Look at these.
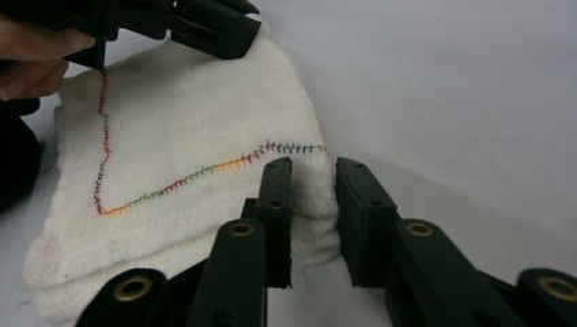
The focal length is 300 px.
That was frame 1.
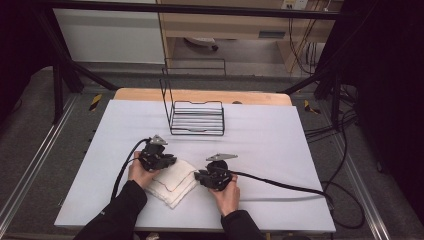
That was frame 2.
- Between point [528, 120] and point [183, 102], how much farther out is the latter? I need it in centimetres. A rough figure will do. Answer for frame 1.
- 4 centimetres
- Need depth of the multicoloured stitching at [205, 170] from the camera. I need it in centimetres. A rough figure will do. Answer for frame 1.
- 10 centimetres
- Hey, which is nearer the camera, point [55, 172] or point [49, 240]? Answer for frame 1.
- point [49, 240]
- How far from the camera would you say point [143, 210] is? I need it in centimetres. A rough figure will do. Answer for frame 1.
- 11 centimetres
